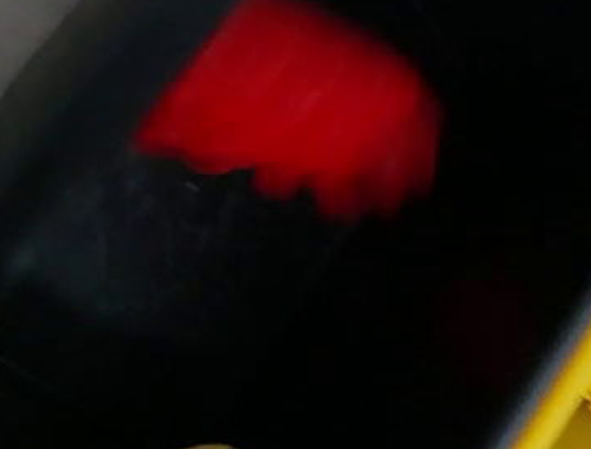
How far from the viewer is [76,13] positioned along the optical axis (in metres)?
0.133

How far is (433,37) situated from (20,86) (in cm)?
11.4

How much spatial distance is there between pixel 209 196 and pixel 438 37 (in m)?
0.077

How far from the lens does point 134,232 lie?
16.2 cm

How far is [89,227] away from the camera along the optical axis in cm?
15.5

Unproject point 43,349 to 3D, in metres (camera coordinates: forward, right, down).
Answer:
(0.156, -0.062, 0.031)

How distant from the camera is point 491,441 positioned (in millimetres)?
136

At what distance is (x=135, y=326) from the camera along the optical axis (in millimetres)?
169

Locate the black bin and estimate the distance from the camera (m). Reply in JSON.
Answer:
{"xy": [247, 349], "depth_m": 0.190}

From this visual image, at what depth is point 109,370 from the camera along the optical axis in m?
0.167

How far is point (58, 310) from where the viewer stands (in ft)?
0.511

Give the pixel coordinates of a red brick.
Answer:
[290, 102]

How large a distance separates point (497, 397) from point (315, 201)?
0.073 metres

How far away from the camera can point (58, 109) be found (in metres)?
0.070

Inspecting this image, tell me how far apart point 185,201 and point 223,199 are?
0.41 inches

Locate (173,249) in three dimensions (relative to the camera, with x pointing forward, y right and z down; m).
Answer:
(0.169, -0.030, 0.006)
